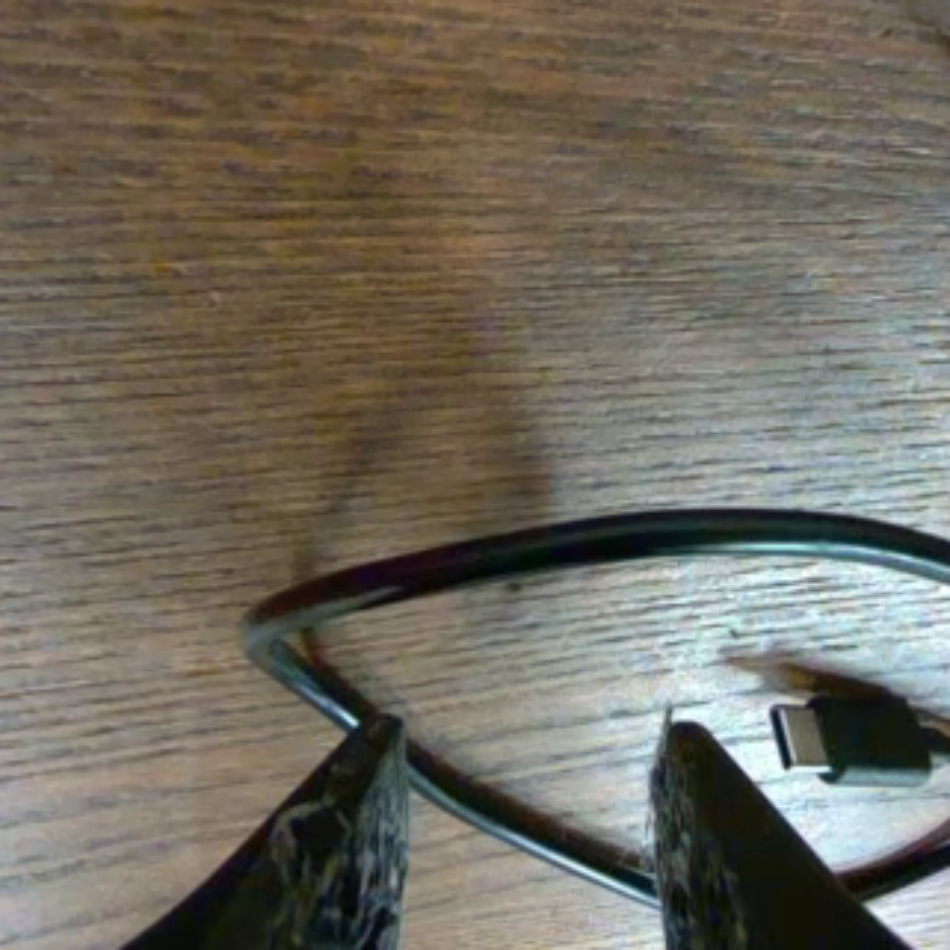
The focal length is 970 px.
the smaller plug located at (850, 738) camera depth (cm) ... 12.3
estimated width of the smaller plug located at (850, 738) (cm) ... 1.1
